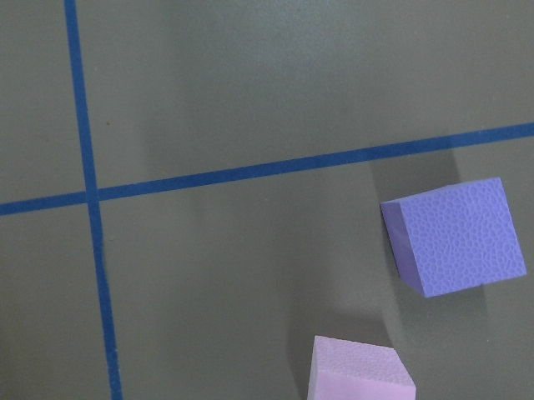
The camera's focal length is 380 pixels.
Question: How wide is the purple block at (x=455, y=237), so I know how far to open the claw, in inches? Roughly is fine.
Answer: 3

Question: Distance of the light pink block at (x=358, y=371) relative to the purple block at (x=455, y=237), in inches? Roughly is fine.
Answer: 4

